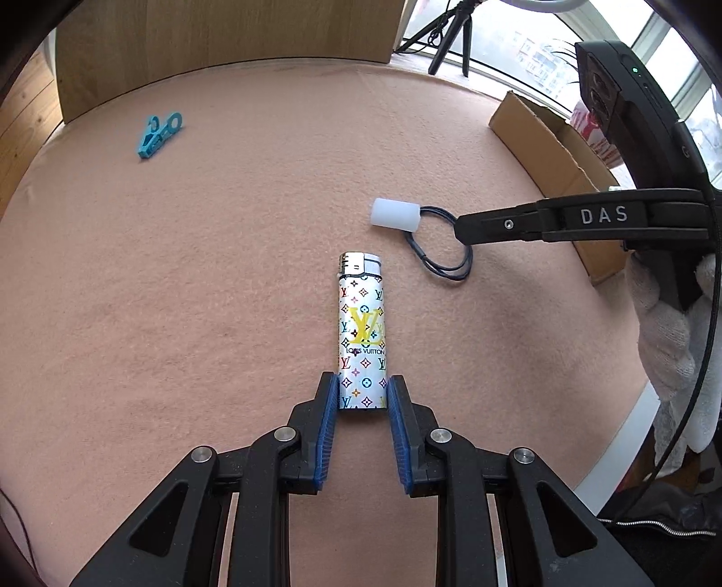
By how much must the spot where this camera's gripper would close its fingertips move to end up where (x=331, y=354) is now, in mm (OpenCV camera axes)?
(-16, -11, 13)

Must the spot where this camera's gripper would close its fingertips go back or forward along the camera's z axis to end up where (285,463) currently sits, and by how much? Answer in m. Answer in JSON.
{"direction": "back", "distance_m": 0.061}

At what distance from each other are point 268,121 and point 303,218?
0.411 ft

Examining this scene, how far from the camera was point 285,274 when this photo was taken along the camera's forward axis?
0.153 metres

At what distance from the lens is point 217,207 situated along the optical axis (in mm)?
159

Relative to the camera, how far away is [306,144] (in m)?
0.197

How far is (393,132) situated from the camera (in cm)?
22.9

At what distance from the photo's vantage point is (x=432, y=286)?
6.80 inches

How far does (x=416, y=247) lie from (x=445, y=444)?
12.8cm

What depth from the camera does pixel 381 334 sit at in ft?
0.427

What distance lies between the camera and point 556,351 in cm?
18.1

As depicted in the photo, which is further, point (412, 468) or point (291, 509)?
point (291, 509)

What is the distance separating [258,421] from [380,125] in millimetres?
268

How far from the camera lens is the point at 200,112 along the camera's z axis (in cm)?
19.2

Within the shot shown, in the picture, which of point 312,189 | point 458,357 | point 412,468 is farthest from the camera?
point 312,189

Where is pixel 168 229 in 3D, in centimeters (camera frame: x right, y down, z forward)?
(-12.8, -5.2, 14.4)

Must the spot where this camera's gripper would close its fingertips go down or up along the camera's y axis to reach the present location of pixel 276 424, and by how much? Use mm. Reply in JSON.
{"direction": "down", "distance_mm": 22}

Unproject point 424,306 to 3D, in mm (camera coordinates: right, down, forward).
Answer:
(37, -1, 166)

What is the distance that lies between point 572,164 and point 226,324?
316 mm

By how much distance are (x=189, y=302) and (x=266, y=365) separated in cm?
5.8

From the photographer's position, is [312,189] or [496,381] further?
[312,189]

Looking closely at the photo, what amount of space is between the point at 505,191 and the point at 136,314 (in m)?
0.325

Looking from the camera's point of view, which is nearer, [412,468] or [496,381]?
[412,468]

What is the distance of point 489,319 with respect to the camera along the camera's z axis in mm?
175

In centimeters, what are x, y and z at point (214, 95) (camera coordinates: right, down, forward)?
(-16.3, -23.4, 20.6)

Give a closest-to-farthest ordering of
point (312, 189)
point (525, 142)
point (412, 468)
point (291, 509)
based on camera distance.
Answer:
1. point (412, 468)
2. point (291, 509)
3. point (312, 189)
4. point (525, 142)

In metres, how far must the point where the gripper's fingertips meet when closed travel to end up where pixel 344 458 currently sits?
0.042
